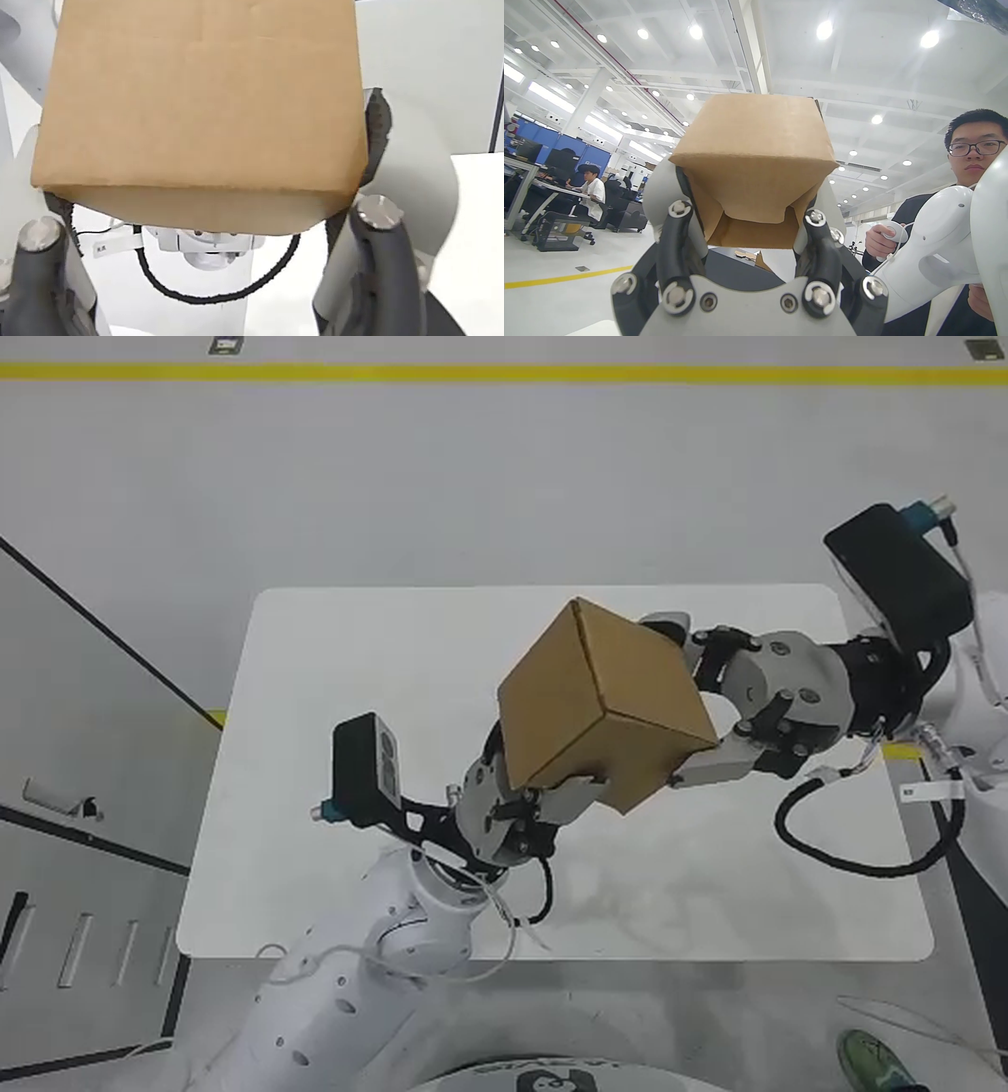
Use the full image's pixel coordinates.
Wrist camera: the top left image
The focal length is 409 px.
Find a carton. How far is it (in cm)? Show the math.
Position in the image: (206, 71)
Opposite edges: (49, 82), (361, 79)
Span in the image = √((361 - 49)² + (82 - 79)²) = 312 px
Actual span ≈ 7.8 cm
Distance = focal length · actual span / span in the image = 409 · 7.8 / 312 = 10.2 cm
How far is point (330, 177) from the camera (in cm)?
9.4
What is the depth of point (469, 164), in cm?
74.5
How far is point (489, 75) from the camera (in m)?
1.01
